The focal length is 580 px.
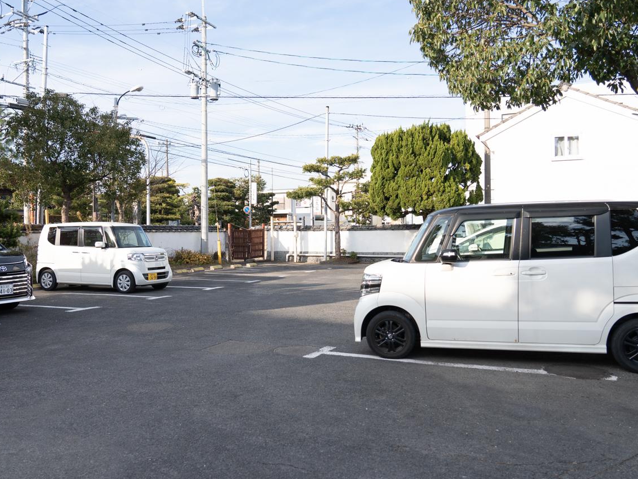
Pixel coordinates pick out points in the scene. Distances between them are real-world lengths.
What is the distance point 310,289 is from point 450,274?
8.95 meters

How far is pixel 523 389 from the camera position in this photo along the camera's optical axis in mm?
5640

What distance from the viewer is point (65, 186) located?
18.7 meters

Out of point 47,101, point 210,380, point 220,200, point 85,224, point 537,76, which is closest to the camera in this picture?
point 210,380

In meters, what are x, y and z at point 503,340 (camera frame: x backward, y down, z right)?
(-6.41, 1.10, 1.99)

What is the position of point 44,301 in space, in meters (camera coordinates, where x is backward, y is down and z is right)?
(-12.41, 1.38, -6.08)

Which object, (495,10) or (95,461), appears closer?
(95,461)

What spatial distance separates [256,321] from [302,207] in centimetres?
6125

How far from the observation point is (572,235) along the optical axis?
6.32 metres

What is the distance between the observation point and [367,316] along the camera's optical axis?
6852 mm

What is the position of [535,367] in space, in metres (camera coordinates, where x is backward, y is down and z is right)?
(-6.47, 1.39, 2.35)

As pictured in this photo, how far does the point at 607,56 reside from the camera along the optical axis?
8.33 m

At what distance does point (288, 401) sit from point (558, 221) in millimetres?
3500

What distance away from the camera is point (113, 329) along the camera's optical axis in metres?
8.85

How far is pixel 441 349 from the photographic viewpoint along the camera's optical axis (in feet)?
23.8

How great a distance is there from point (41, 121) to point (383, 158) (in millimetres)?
16264

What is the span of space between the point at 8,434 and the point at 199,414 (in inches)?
56.9

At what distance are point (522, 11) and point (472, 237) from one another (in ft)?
13.6

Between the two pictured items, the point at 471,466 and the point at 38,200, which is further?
the point at 38,200

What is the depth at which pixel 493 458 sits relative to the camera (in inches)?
156

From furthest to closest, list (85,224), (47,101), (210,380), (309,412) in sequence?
(47,101) → (85,224) → (210,380) → (309,412)

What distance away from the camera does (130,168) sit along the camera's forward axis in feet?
65.0
